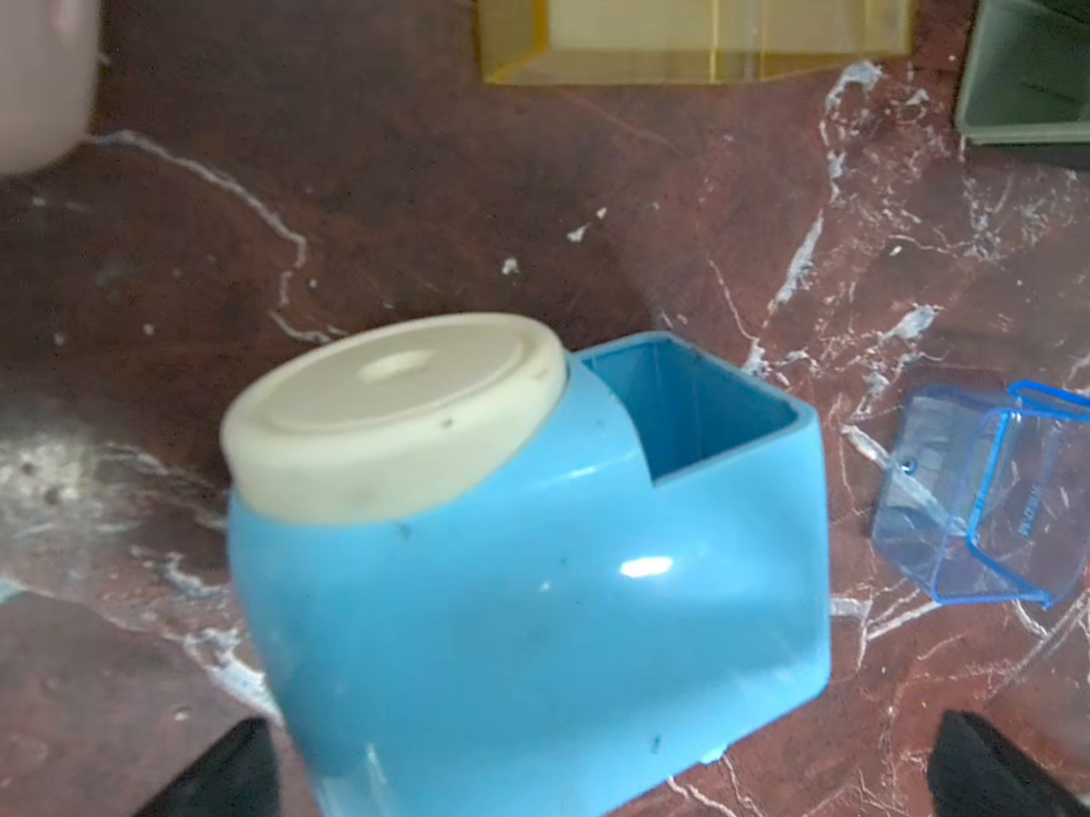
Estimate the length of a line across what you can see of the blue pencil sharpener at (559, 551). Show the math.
Physical span: about 8.1 cm
Edges: (263, 663), (823, 453)
Span in the image = sqrt((823 - 263)^2 + (663 - 453)^2) = 598 px
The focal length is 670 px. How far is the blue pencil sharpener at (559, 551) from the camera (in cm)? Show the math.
Distance from the camera = focal length * physical span / span in the image = 670 * 8.1 / 598 = 9.1 cm
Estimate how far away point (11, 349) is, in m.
0.104
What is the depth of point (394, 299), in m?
0.126
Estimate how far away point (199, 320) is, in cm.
11.3
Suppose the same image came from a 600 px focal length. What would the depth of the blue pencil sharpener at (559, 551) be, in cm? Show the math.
Distance from the camera = focal length * physical span / span in the image = 600 * 8.1 / 598 = 8.1 cm
